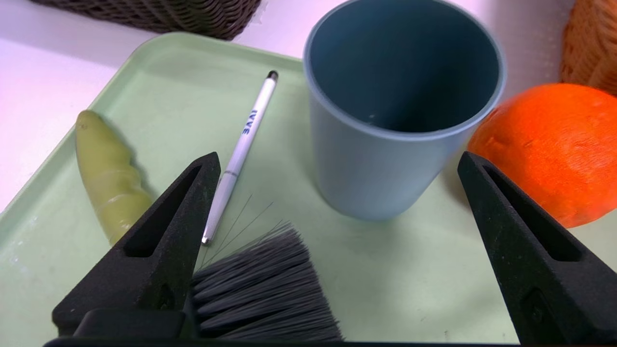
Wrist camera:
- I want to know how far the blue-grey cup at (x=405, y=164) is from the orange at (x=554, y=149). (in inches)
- 2.8 in or so.
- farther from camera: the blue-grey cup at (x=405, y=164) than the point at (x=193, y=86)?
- no
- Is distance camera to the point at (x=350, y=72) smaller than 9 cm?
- no
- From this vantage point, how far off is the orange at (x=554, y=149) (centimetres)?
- About 13.5 cm.
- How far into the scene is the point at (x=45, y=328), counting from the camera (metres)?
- 0.174 m.
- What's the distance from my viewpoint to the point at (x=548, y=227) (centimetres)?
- 8.2 cm.
